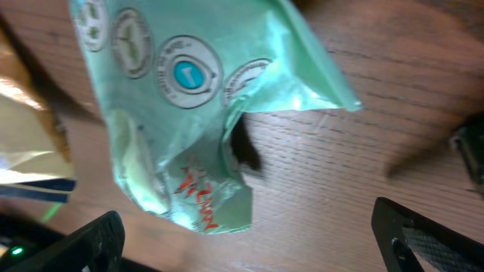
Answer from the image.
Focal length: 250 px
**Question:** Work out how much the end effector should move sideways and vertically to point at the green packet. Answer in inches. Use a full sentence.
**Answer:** The horizontal and vertical correction to target the green packet is 0.3 inches to the left and 2.5 inches up.

